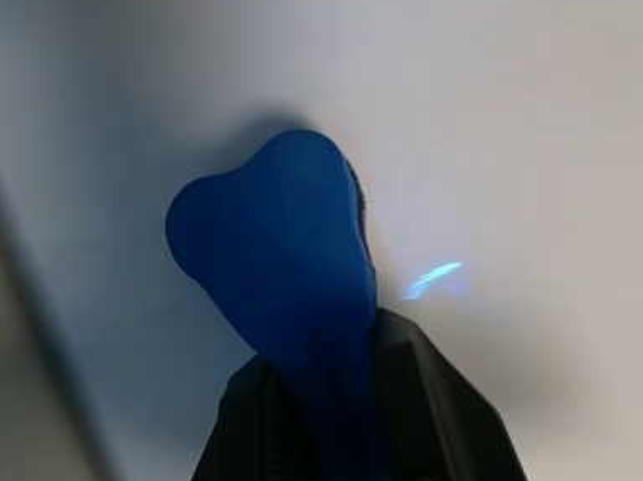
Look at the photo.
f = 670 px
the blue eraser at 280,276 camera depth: 11.9 cm
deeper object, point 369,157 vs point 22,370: point 22,370
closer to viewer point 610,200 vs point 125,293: point 610,200
